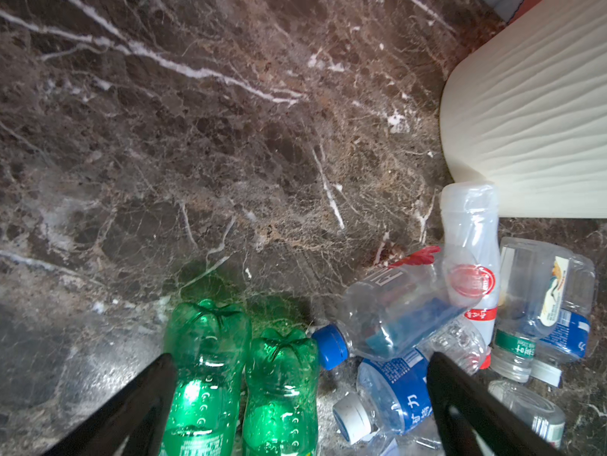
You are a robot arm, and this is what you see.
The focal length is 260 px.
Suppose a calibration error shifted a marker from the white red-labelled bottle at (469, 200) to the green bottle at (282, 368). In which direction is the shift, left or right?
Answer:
left
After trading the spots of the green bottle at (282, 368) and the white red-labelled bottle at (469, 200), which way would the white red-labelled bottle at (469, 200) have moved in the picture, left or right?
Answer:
left
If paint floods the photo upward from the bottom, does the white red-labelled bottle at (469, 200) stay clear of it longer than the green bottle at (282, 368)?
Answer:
yes
